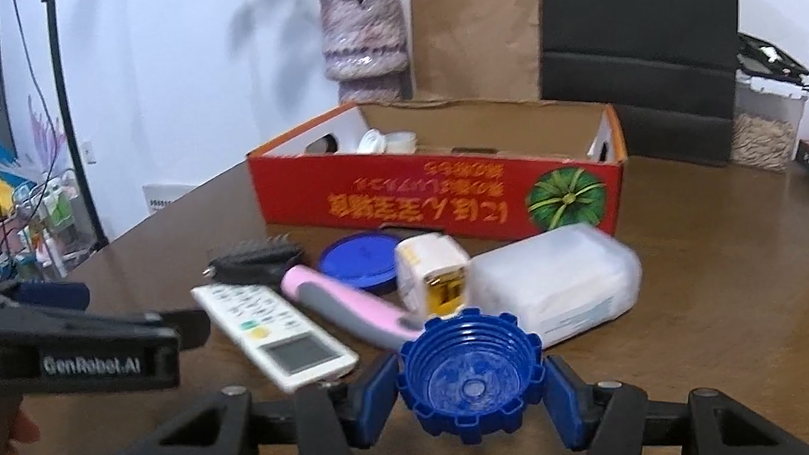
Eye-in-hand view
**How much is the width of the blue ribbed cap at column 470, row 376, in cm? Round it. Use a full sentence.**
Measured across, the blue ribbed cap at column 470, row 376 comes to 5 cm.

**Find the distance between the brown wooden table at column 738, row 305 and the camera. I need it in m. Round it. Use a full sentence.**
The depth of the brown wooden table at column 738, row 305 is 0.26 m.

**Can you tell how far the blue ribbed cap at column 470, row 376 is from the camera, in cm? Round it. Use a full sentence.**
The camera sees the blue ribbed cap at column 470, row 376 at a depth of 14 cm.

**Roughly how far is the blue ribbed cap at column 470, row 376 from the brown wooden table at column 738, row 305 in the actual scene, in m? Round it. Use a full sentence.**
The distance of the blue ribbed cap at column 470, row 376 from the brown wooden table at column 738, row 305 is about 0.22 m.

